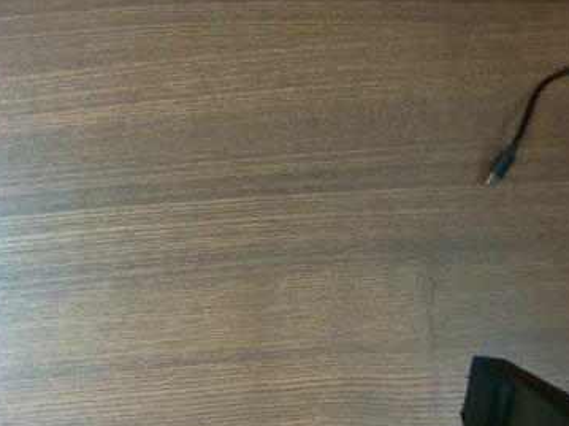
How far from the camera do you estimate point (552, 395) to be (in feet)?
0.27

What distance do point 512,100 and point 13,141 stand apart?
1.062 feet

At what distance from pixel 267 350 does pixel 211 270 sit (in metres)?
0.06

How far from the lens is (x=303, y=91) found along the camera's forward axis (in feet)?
1.09

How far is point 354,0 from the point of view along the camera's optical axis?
1.123 ft

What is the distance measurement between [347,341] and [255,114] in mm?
152

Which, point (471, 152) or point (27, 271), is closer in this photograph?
point (27, 271)

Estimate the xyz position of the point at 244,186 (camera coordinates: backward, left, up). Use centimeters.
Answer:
(-32.4, 2.6, 1.7)

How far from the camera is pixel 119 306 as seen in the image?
310 mm

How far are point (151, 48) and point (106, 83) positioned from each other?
0.04 metres

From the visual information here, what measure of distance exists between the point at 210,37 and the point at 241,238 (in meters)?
0.13

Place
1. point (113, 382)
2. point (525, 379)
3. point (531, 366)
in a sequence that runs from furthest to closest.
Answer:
point (531, 366)
point (113, 382)
point (525, 379)

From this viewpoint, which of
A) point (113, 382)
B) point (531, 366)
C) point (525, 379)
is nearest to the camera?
point (525, 379)

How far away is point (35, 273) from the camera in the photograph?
0.31 m

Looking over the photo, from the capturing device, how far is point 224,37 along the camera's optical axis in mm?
331

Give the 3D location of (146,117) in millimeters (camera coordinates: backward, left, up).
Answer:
(-321, 89, 61)

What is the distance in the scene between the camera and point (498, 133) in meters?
0.34

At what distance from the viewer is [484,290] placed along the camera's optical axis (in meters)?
0.33

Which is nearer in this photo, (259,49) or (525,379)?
(525,379)

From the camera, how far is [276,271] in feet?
1.05

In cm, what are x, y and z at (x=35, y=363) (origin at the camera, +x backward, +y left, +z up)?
(-30.2, 15.2, -9.2)

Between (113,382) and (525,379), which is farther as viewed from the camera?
(113,382)

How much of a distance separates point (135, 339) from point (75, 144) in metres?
0.13
